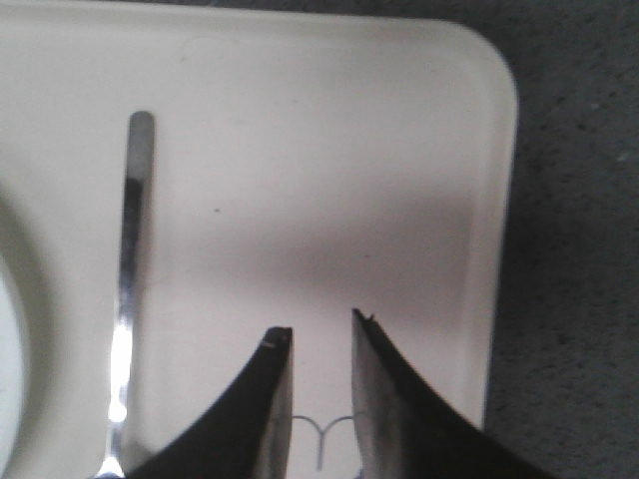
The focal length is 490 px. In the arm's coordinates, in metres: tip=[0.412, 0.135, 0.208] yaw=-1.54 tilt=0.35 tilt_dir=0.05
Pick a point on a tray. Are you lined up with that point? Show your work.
Tray: pixel (333, 150)
Where the gripper would land: (328, 302)
Gap right in the picture ≈ 0.004 m
Gap up in the picture ≈ 0.063 m
Picture right, in the arm's axes = (cos(yaw), sin(yaw)) = (cos(-1.54), sin(-1.54)) = (0.031, -1.000)
Picture up, in the arm's axes = (-sin(yaw), cos(yaw)) = (1.000, 0.031)
Move = gap right * picture right + gap up * picture up = 0.004 * (0.031, -1.000) + 0.063 * (1.000, 0.031) = (0.063, -0.002) m
Target = tip + move = (0.412, 0.135) + (0.063, -0.002) = (0.475, 0.133) m
Distance to move = sqrt(0.063^2 + (-0.002)^2) = 0.063 m
Lined up (within 0.02 m)? 0.063 >= 0.02, so no
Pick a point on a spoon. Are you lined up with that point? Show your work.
Spoon: pixel (141, 124)
Where the gripper would land: (328, 302)
Gap right in the picture ≈ -0.072 m
Gap up in the picture ≈ 0.074 m
Picture right, in the arm's axes = (cos(yaw), sin(yaw)) = (cos(-1.54), sin(-1.54)) = (0.031, -1.000)
Picture up, in the arm's axes = (-sin(yaw), cos(yaw)) = (1.000, 0.031)
Move = gap right * picture right + gap up * picture up = -0.072 * (0.031, -1.000) + 0.074 * (1.000, 0.031) = (0.072, 0.074) m
Target = tip + move = (0.412, 0.135) + (0.072, 0.074) = (0.484, 0.209) m
Distance to move = sqrt(0.072^2 + 0.074^2) = 0.103 m
Lined up (within 0.02 m)? 0.103 >= 0.02, so no
